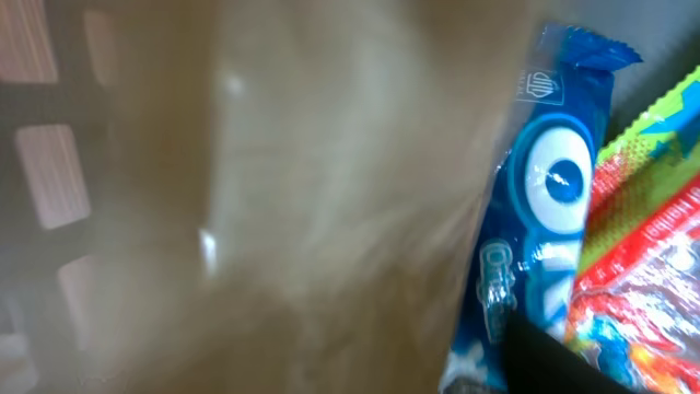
In the left-right direction, the blue snack packet near (547,219) is displaced from the claw by 56 mm right.
In the camera picture, the jaws need to travel toward the blue snack packet near (547,219) by going up.
Only counting the approach direction, the blue snack packet near (547,219) is forward of the fingertip plane by 17 mm.
